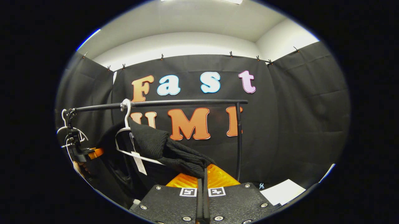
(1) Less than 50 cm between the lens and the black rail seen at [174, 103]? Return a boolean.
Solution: True
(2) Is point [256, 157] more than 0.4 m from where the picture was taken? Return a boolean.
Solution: True
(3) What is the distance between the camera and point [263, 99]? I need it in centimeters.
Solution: Its depth is about 97.2 cm.
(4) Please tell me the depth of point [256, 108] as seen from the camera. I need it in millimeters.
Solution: Somewhere near 957 mm.
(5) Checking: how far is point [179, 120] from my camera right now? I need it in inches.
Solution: Estimated at 35.5 in.
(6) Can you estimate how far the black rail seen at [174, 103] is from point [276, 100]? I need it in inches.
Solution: I get 49.4 in.
